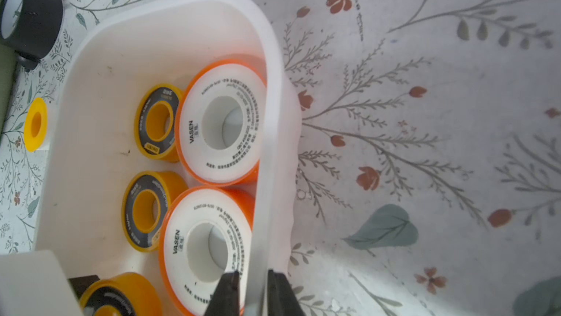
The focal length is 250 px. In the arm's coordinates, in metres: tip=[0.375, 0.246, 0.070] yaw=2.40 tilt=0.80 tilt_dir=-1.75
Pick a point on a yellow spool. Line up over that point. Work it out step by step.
Yellow spool: pixel (156, 115)
Where the gripper would land: (253, 288)
Gap right in the image ≈ -0.101 m
Gap up in the image ≈ 0.089 m
Image right, in the arm's axes = (cos(yaw), sin(yaw)) = (cos(2.40), sin(2.40)) = (-0.737, 0.675)
Image up, in the arm's axes = (-sin(yaw), cos(yaw)) = (-0.675, -0.737)
Move = gap right × image right + gap up × image up = -0.101 × (-0.737, 0.675) + 0.089 × (-0.675, -0.737) = (0.014, -0.134) m
Goal = tip + move = (0.375, 0.246) + (0.014, -0.134) = (0.389, 0.112) m
Distance to move = √(0.014² + (-0.134)²) = 0.135 m
Already lined up (within 0.02 m)? 0.135 ≥ 0.02, so no
